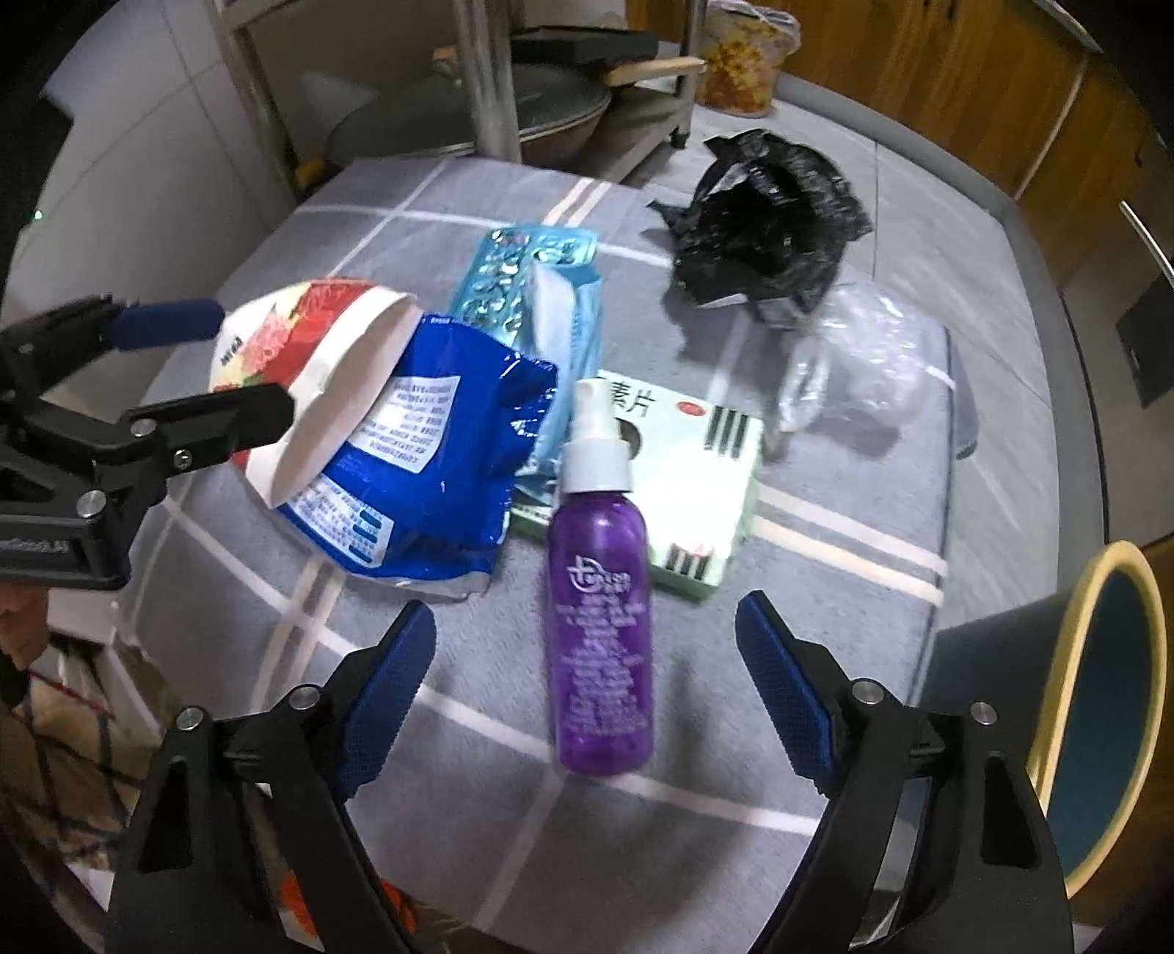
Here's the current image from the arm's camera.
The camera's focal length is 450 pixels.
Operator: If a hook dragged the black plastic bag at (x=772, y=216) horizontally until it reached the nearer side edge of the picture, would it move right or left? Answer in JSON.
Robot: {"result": "right"}
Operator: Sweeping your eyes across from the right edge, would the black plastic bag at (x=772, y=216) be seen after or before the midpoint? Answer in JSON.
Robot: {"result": "before"}
